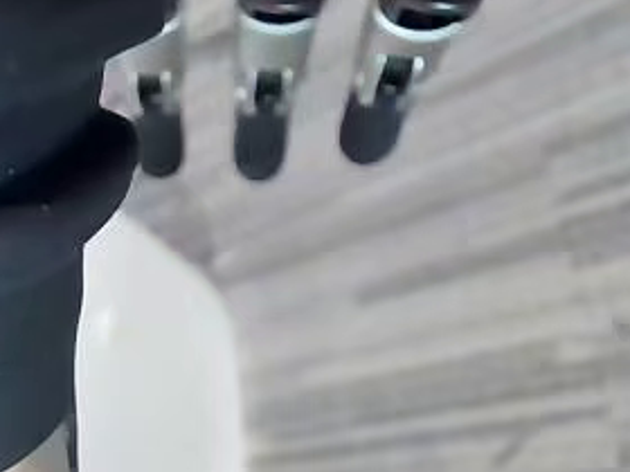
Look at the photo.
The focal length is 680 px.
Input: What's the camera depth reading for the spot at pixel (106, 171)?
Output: 0.070 metres
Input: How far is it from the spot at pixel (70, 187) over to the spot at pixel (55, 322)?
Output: 0.020 metres
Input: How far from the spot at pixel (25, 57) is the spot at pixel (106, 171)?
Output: 0.019 metres
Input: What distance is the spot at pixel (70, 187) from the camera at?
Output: 0.066 metres
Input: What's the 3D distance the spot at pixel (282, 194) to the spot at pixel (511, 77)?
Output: 0.330 metres
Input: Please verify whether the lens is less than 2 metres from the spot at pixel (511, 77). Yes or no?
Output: yes
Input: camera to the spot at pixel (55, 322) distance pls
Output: 0.077 metres
